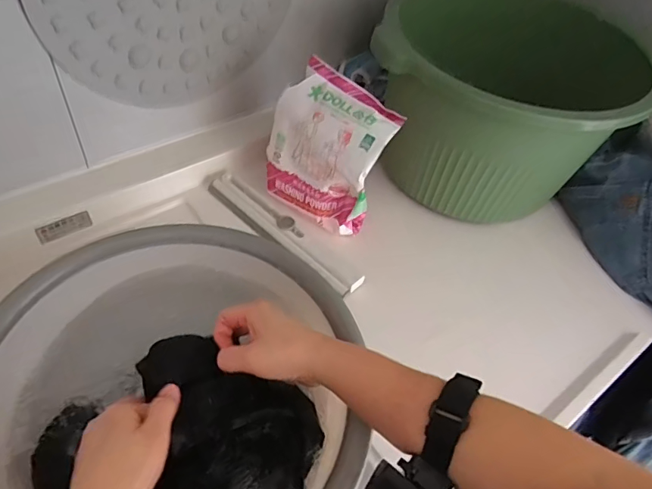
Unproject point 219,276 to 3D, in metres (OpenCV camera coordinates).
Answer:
(-0.128, 0.038, 0.545)

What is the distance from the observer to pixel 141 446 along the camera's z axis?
13.48 inches

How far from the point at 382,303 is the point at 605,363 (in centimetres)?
33.6

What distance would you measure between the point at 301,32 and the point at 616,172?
1.717 ft

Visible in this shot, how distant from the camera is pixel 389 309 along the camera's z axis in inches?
32.58

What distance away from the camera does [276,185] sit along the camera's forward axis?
0.689m

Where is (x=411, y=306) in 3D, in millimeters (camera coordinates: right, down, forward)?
(147, 107, 814)

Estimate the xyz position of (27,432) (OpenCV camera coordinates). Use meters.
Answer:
(-0.284, 0.179, 0.422)

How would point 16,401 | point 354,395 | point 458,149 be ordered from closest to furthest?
1. point 354,395
2. point 16,401
3. point 458,149

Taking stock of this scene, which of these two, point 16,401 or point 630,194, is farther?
point 630,194

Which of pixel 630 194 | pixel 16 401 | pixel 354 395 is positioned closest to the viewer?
pixel 354 395

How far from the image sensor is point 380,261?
815mm

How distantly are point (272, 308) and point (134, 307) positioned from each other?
0.196 meters

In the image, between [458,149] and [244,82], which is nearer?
[458,149]

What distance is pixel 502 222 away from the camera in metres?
0.764

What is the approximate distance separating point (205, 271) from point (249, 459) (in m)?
0.219

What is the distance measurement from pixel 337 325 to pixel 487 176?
316 millimetres

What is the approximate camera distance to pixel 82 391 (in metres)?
0.460

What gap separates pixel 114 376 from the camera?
0.476 metres

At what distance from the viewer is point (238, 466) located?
0.421 meters

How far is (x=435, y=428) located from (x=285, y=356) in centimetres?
13.4

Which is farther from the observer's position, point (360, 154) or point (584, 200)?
point (584, 200)

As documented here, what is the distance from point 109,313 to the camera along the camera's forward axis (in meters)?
0.516
